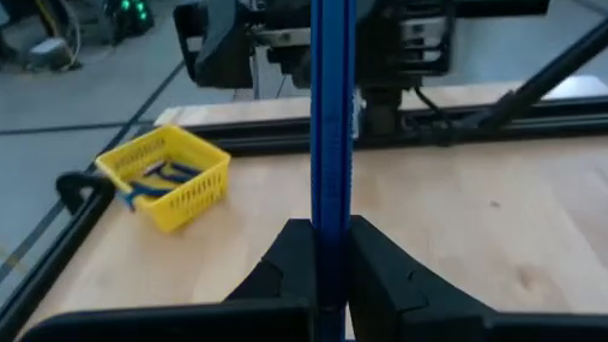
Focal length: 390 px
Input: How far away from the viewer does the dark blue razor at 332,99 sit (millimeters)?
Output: That's 84mm.
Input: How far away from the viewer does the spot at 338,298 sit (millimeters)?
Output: That's 92mm.
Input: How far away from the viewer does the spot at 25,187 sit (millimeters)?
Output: That's 2091mm.
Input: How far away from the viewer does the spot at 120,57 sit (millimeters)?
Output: That's 3811mm.
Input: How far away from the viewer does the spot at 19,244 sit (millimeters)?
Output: That's 1718mm.
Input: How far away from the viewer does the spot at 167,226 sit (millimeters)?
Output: That's 429mm.
